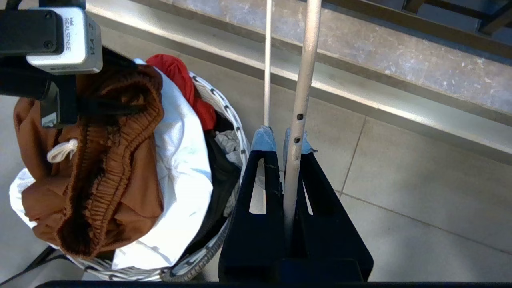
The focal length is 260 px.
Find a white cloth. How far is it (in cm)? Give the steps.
Pixel: (184, 171)
Endpoints: (152, 268), (191, 107)
Apparent size = sqrt((191 - 152)^2 + (268 - 107)^2) = 166 px
Actual size ≈ 25.9 cm
Distance = focal length * actual size / apparent size = 260 * 25.9 / 166 = 40.6 cm
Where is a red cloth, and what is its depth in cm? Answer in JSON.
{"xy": [168, 63], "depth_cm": 40.6}
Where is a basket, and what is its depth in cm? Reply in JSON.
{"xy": [187, 268], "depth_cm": 36.8}
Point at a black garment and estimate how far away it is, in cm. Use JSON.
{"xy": [225, 169], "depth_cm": 43.1}
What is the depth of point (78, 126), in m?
0.307
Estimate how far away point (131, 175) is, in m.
0.336
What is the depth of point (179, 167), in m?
0.404
